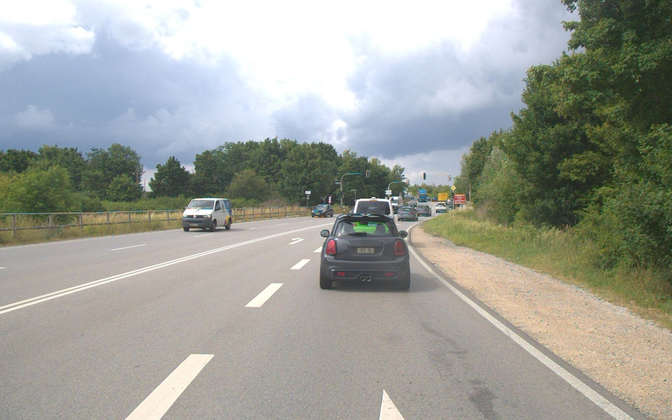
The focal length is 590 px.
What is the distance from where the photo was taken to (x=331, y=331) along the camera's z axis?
729cm

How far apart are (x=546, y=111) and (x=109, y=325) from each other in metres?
25.6

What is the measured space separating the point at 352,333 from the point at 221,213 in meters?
30.3

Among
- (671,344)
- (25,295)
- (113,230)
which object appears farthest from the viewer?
(113,230)

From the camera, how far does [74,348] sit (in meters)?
6.27

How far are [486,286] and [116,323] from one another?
7884 millimetres

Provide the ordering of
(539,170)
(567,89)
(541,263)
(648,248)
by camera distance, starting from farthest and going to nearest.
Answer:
(539,170)
(541,263)
(567,89)
(648,248)

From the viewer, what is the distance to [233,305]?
9.26m

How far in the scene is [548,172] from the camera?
2855 cm

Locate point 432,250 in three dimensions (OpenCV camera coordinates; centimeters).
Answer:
(392, 155, 2376)

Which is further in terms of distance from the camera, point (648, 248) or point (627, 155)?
point (627, 155)

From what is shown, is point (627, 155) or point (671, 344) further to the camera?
point (627, 155)

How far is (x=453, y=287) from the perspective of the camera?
11.6m

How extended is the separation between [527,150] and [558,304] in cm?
2156

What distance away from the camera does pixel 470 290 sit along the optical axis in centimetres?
1194

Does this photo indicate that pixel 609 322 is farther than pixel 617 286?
No

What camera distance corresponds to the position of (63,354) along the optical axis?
6.12m

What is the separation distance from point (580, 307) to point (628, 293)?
2891 mm

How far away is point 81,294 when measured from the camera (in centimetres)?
1034

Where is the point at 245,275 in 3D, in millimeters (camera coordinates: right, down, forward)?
(-2097, 1429, 13571)

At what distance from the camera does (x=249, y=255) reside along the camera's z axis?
1922 centimetres

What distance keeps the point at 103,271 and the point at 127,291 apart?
4.03 meters

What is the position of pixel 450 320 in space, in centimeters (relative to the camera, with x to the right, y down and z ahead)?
(157, 145, 806)
